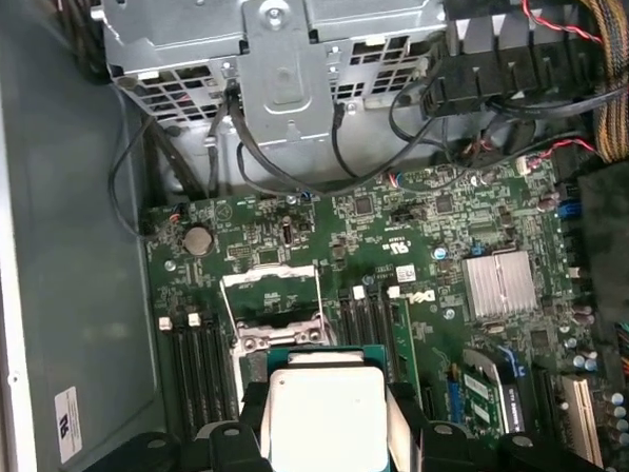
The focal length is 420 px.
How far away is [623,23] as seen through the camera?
22.7cm

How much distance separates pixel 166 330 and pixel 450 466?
0.763 ft

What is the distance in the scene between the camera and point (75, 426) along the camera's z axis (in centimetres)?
19.4

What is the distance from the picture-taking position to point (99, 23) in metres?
0.226

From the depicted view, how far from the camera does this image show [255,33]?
0.231 metres

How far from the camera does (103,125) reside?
0.269 meters

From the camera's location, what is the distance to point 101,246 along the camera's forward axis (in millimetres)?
246

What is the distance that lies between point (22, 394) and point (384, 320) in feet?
0.704

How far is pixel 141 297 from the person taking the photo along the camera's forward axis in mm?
291

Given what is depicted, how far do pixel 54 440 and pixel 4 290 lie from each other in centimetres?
7.3

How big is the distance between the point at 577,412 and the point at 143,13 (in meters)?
0.368

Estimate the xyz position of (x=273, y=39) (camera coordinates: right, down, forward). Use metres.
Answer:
(-0.023, -0.109, 0.231)

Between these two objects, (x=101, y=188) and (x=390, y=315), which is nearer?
(x=101, y=188)

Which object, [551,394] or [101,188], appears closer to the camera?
[101,188]

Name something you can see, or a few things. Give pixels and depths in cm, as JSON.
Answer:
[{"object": "drive cage", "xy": [274, 63], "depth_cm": 23.0}, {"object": "finned alu heatsink", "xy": [503, 282], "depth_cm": 29.5}, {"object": "cpu cover", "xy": [272, 284], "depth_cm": 30.2}]

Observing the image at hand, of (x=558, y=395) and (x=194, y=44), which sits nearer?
(x=194, y=44)

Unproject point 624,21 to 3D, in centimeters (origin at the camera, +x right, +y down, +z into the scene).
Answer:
(16.7, -11.5, 22.7)

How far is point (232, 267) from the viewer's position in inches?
11.94
